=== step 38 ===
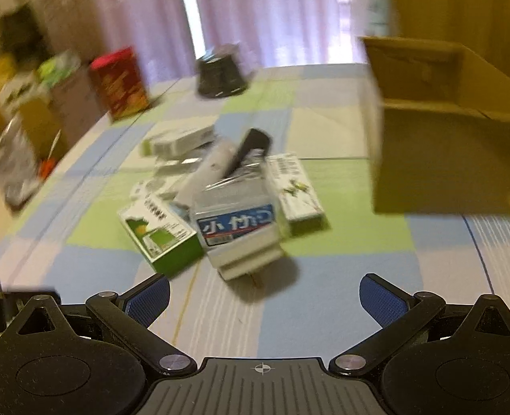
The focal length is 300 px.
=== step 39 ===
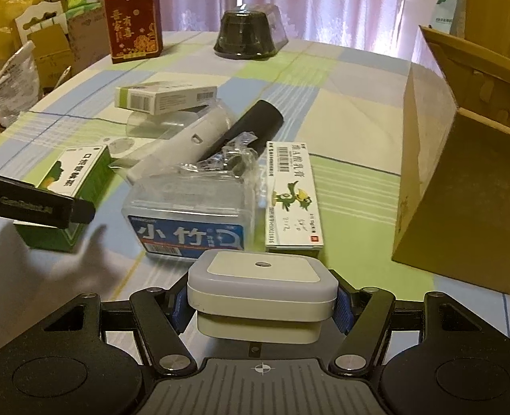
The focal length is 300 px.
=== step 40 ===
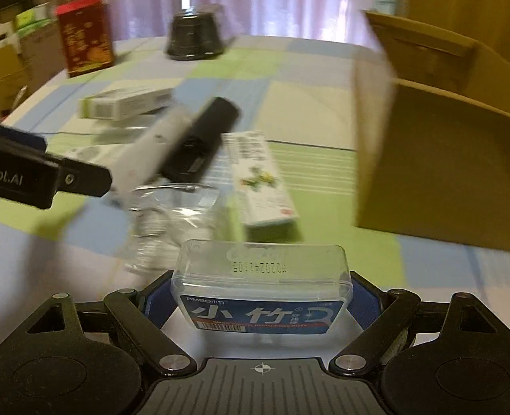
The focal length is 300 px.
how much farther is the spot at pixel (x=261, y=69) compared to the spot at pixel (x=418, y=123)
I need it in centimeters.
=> About 31.9 centimetres
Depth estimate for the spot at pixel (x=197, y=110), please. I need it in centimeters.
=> About 37.8 centimetres
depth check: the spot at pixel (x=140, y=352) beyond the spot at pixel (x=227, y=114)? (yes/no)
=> No
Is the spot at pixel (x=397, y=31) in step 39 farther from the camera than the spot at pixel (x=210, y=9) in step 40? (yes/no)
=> Yes
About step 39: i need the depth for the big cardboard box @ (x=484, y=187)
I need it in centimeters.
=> About 13.8 centimetres
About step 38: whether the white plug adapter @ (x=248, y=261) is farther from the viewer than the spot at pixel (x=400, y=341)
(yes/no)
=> Yes
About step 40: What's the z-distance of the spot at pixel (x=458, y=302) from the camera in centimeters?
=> About 7.4 centimetres
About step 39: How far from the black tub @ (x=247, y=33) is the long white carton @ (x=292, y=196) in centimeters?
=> About 41.3 centimetres
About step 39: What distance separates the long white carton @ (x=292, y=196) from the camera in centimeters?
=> About 22.5 centimetres
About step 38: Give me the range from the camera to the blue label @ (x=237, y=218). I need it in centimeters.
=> About 28.3 centimetres
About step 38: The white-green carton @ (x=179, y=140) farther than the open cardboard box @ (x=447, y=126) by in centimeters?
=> About 18.1 centimetres
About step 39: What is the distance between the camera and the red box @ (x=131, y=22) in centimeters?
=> About 47.3 centimetres
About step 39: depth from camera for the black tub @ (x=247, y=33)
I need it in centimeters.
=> About 48.9 centimetres
